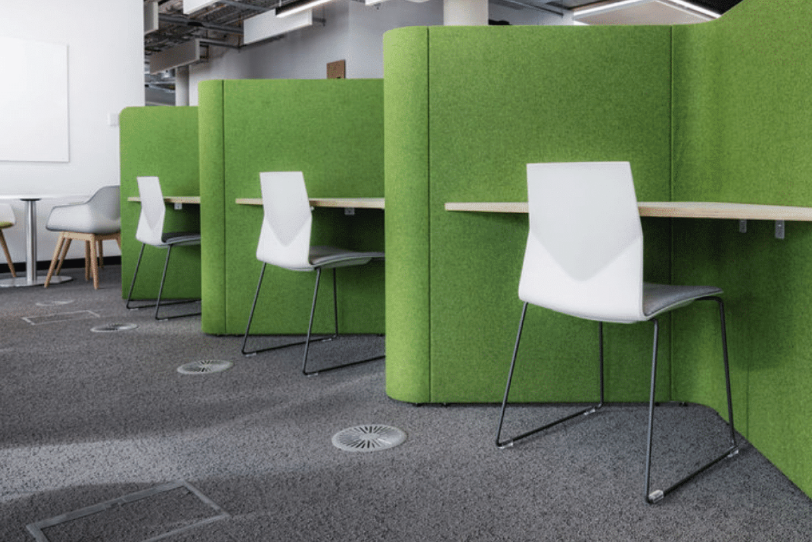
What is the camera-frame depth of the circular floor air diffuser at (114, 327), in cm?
383.8
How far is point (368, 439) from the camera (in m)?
2.113
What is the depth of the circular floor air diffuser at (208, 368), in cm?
298.0
